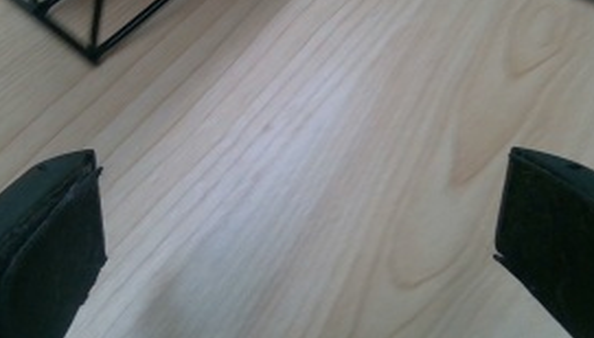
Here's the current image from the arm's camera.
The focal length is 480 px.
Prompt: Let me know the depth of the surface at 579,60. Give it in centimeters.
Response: Somewhere near 20.3 centimeters.

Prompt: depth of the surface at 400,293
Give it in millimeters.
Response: 156 millimeters from the camera.

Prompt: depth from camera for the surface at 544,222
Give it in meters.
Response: Depth: 0.088 meters.

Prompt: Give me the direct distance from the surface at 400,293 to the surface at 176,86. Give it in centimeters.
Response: It's about 10.5 centimeters.

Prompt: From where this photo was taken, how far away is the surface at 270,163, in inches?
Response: Somewhere near 6.5 inches.

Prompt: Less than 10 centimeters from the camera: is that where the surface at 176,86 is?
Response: no

